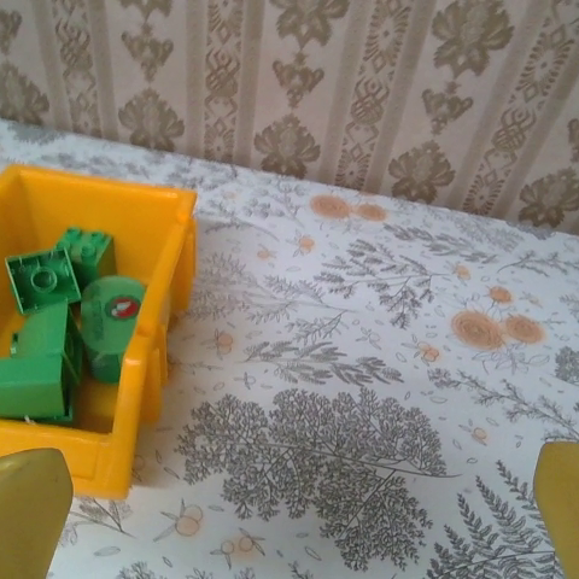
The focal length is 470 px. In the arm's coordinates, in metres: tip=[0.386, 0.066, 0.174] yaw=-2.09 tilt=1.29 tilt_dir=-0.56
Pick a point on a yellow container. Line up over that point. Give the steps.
Yellow container: pixel (156, 344)
Going straight down, the gripper lands: below the picture
Gap right in the picture ~ -0.056 m
Gap up in the picture ~ 0.104 m
Picture right, in the arm's axes = (cos(yaw), sin(yaw)) = (cos(-2.09), sin(-2.09)) = (-0.496, -0.868)
Picture up, in the arm's axes = (-sin(yaw), cos(yaw)) = (0.868, -0.496)
Move = gap right * picture right + gap up * picture up = -0.056 * (-0.496, -0.868) + 0.104 * (0.868, -0.496) = (0.118, -0.003) m
Goal = tip + move = (0.386, 0.066) + (0.118, -0.003) = (0.504, 0.063) m
Length of the move = sqrt(0.118**2 + (-0.003)**2) = 0.118 m
Lined up to begin with (within 0.02 m)? 0.118 >= 0.02, so no
